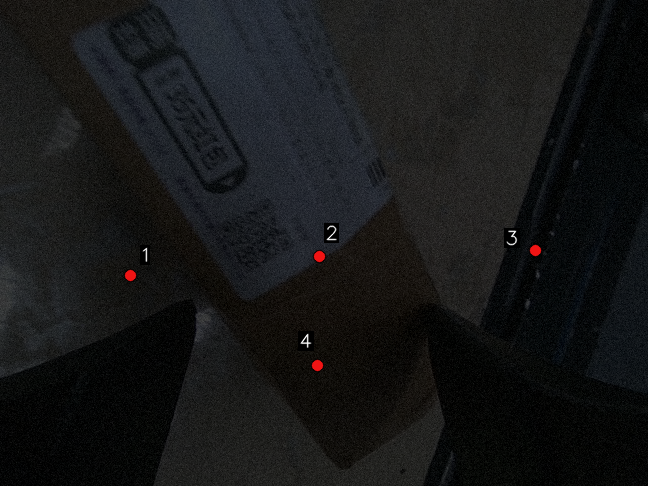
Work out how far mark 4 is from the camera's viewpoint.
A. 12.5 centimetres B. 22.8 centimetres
A. 12.5 centimetres
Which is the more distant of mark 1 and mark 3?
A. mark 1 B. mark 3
B. mark 3
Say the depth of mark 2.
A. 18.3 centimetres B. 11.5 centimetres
B. 11.5 centimetres
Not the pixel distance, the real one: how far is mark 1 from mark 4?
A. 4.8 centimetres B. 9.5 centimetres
B. 9.5 centimetres
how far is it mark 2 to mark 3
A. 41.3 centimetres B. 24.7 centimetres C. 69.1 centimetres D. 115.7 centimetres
B. 24.7 centimetres
